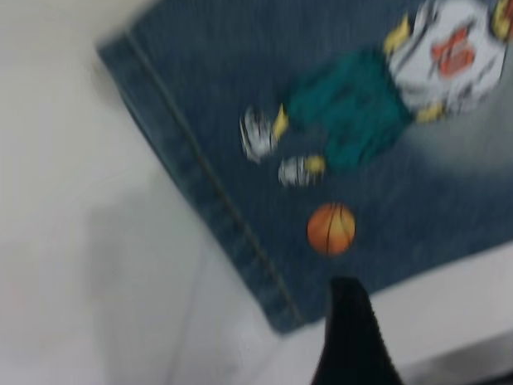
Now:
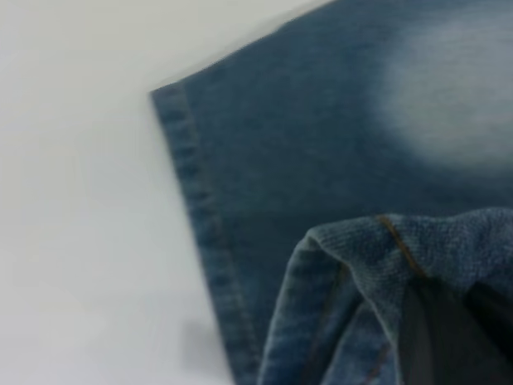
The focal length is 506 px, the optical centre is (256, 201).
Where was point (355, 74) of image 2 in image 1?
out of view
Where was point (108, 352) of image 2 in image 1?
out of view
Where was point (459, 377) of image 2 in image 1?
on the gripper
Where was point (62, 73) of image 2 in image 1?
out of view
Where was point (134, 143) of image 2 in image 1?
out of view
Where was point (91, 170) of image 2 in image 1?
out of view
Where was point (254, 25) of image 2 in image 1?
out of view
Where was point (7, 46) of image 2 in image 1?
out of view
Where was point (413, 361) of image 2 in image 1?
on the gripper
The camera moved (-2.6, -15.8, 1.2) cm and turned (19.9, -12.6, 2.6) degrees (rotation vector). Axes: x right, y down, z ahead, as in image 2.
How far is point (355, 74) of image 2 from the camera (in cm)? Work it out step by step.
Match in image 1: out of view, so can't triangulate
Depth ~ 28.6 cm
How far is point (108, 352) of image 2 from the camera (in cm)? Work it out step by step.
Match in image 1: out of view, so can't triangulate
Depth ~ 28.5 cm
